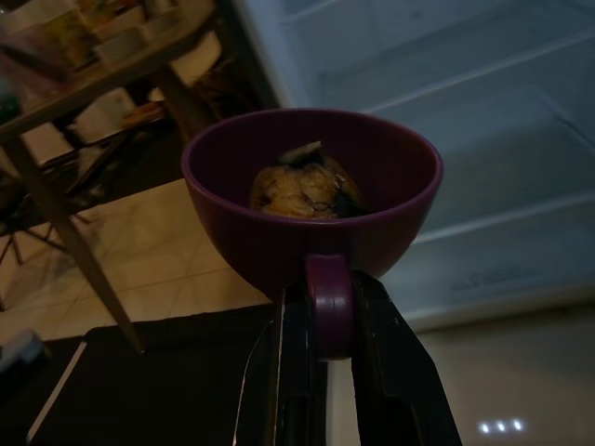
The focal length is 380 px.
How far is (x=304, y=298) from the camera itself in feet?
0.28

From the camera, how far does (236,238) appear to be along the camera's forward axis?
115 millimetres

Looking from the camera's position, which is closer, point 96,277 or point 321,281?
point 321,281

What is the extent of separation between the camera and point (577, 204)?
47.4 cm

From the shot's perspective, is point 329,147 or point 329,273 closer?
point 329,273

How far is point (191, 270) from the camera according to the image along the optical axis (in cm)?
146.6

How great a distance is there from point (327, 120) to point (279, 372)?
5.81 inches

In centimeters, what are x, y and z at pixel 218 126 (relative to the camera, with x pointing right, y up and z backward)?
(-3.6, 4.3, -17.5)

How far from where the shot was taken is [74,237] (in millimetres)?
897

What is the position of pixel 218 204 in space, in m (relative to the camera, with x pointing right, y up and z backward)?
(-0.022, 0.004, -0.108)

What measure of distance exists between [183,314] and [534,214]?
1113 mm

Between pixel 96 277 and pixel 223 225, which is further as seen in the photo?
pixel 96 277

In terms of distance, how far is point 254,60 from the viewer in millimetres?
416

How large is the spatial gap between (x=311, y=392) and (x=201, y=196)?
75 millimetres

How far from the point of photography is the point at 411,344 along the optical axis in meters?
0.07

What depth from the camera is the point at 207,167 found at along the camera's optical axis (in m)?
0.16

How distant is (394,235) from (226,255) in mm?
78

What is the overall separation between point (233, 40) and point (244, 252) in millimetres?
354

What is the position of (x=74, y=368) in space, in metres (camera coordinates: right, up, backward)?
(-0.760, -0.524, -1.276)

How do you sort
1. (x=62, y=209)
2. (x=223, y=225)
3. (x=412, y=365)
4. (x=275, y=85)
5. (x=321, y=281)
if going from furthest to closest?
(x=62, y=209) > (x=275, y=85) > (x=223, y=225) > (x=321, y=281) > (x=412, y=365)

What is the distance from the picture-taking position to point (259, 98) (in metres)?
0.44

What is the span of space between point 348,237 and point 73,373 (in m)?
1.49

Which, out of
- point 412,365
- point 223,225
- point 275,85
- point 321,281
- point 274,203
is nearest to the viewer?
point 412,365
